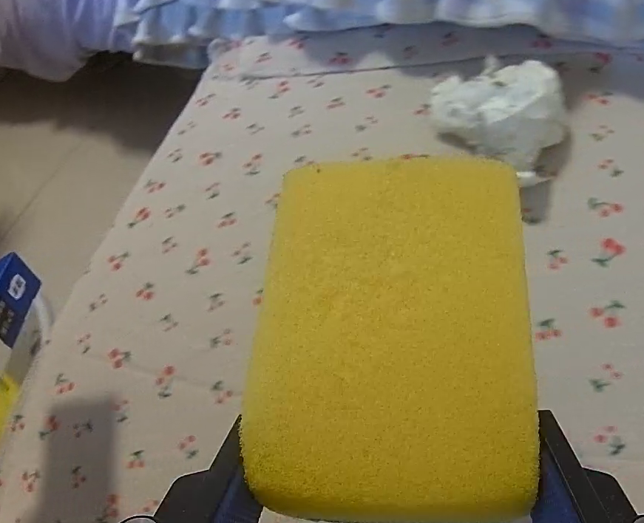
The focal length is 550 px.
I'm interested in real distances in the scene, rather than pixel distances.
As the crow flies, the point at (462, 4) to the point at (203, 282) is 23.6 centimetres.
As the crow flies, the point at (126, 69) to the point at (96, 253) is 103.9 centimetres.
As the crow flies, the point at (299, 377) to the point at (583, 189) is 24.9 centimetres.
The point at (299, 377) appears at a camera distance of 9.0 centimetres.
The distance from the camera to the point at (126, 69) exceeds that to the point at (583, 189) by 96.7 centimetres.
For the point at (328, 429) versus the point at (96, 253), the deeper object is the point at (96, 253).
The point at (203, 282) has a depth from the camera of 32.9 centimetres.
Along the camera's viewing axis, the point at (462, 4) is 31.5 centimetres out.
